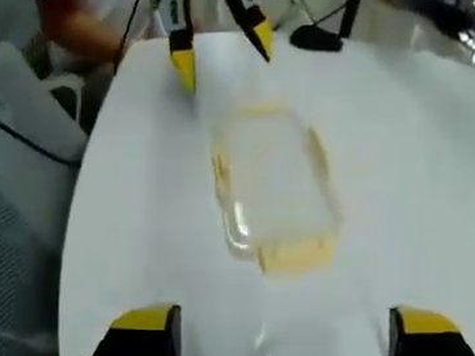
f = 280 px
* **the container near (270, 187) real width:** 0.113 m
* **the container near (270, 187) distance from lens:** 0.266 m
